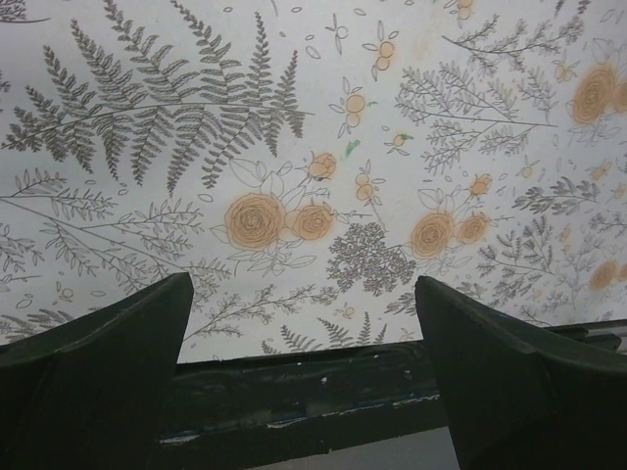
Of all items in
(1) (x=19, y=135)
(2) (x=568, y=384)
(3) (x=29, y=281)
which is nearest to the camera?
(2) (x=568, y=384)

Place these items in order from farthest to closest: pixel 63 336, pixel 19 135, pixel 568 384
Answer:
pixel 19 135 > pixel 63 336 > pixel 568 384

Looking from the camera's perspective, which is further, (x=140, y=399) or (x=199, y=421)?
(x=199, y=421)

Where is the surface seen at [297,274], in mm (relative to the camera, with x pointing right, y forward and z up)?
(-6, 281, -26)

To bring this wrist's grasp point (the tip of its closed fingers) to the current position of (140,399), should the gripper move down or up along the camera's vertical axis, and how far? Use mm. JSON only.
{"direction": "down", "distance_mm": 26}

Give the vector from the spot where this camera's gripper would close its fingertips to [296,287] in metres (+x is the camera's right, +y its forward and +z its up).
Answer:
(-0.006, 0.136, -0.018)

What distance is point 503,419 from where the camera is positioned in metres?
0.083

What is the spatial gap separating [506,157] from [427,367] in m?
0.214

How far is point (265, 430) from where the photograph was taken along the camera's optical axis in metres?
0.339

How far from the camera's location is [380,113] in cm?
24.9

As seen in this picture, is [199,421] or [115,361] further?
[199,421]

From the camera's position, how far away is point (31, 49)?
0.177 metres

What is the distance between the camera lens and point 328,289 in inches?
11.69

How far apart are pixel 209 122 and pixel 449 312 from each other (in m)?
0.166

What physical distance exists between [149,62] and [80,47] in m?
0.031

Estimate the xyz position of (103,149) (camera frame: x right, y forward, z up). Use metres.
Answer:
(-0.108, 0.204, 0.048)

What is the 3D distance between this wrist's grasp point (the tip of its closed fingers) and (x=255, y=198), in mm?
110

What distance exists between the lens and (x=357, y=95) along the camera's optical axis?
0.239m

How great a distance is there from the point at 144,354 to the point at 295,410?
0.888 feet

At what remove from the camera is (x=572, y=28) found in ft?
0.893

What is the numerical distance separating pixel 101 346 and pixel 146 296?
31 mm

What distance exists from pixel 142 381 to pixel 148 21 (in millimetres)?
171

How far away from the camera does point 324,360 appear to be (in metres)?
0.334

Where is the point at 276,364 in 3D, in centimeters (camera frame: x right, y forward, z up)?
(-2.4, 31.7, -10.4)

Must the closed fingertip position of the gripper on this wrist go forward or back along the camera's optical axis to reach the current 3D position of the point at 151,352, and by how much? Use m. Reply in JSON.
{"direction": "back", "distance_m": 0.038}

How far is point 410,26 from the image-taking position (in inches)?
9.13

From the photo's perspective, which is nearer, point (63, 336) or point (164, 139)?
point (63, 336)
